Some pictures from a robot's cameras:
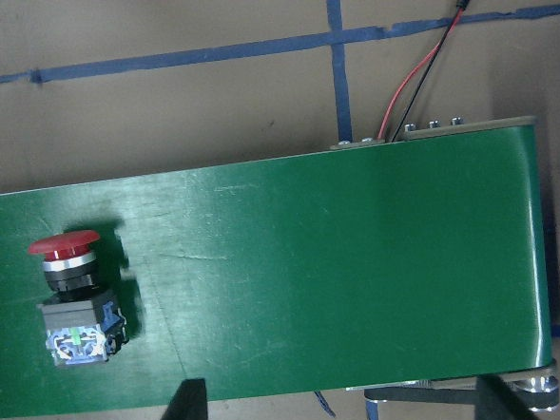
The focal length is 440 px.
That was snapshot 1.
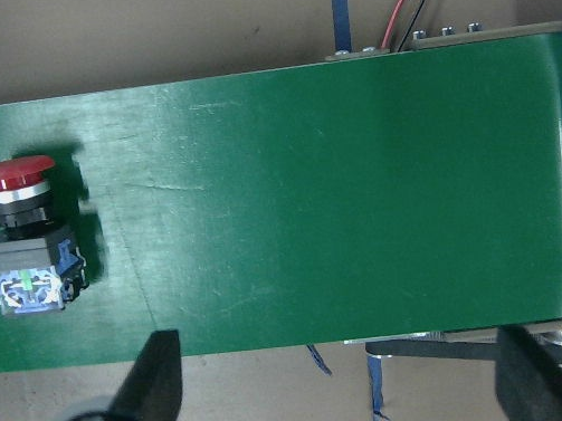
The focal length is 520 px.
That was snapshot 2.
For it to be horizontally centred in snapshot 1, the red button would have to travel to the right.
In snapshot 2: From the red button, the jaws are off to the right as seen in the photo.
